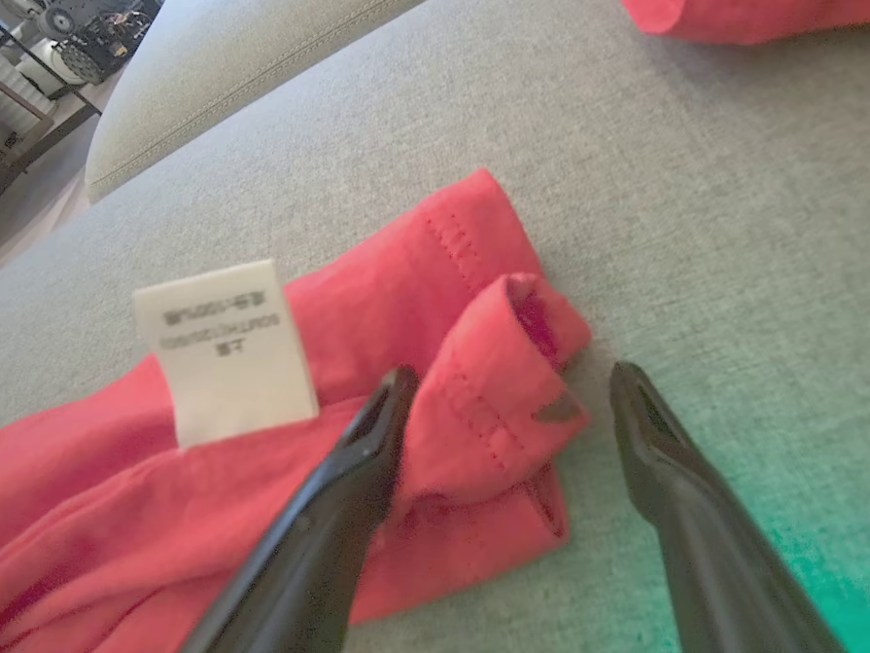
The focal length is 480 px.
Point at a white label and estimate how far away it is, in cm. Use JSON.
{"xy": [223, 352], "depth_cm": 9.3}
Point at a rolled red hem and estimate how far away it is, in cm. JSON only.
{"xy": [506, 391], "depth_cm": 8.4}
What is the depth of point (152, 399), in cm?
11.5
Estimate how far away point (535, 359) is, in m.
0.08
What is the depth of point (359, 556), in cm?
7.7
